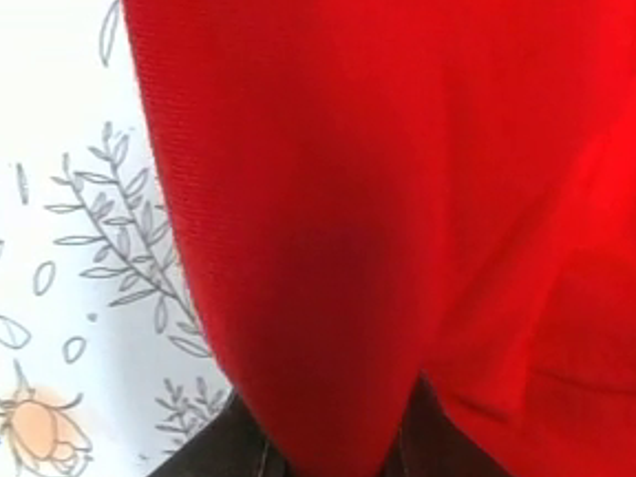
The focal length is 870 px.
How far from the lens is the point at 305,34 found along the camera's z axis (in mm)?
106

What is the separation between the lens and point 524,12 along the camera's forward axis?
0.411 feet

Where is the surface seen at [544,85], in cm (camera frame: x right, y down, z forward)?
(3.4, -2.3, 13.0)

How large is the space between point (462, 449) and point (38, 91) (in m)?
0.107

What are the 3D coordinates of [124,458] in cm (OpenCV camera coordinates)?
(-4.0, 4.5, 18.0)

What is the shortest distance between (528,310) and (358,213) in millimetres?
47

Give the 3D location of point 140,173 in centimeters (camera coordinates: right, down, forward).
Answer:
(-3.3, -1.2, 16.4)

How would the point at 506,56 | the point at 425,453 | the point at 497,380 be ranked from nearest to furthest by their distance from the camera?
the point at 425,453, the point at 506,56, the point at 497,380

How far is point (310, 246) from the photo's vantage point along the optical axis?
4.24 inches

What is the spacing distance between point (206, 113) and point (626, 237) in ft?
0.250

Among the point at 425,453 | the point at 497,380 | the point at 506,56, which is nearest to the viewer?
the point at 425,453

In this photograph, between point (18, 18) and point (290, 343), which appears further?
point (18, 18)

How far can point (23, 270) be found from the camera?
0.564 feet

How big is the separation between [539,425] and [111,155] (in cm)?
9.3

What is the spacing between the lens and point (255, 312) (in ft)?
0.349

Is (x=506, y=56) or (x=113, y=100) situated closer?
(x=506, y=56)

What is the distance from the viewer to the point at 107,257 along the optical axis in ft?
0.554

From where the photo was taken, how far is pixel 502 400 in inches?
5.87

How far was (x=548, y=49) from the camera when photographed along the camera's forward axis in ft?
0.421

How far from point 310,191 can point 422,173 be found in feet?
0.062

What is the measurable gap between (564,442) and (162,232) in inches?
3.29

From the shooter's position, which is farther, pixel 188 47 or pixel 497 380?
pixel 497 380

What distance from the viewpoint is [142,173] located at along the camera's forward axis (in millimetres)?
164
